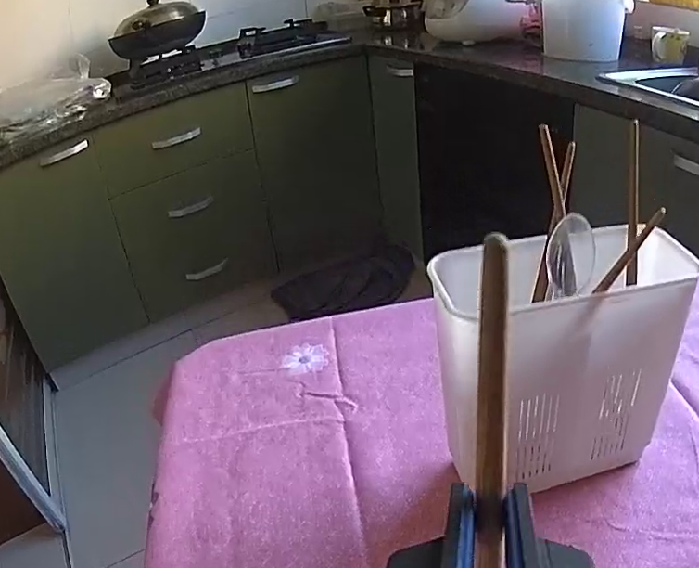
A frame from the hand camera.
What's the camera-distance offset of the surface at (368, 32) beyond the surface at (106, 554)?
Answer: Roughly 68 centimeters
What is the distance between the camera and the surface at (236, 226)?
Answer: Roughly 180 centimeters
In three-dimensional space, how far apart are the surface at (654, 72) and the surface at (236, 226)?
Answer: Roughly 127 centimeters
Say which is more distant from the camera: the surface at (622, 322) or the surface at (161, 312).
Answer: The surface at (161, 312)
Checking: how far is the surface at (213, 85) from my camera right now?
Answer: Roughly 156 centimeters
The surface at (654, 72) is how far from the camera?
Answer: Roughly 106 centimeters
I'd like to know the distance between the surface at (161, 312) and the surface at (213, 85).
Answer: Roughly 72 centimeters
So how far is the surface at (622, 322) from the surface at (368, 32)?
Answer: Roughly 181 centimeters
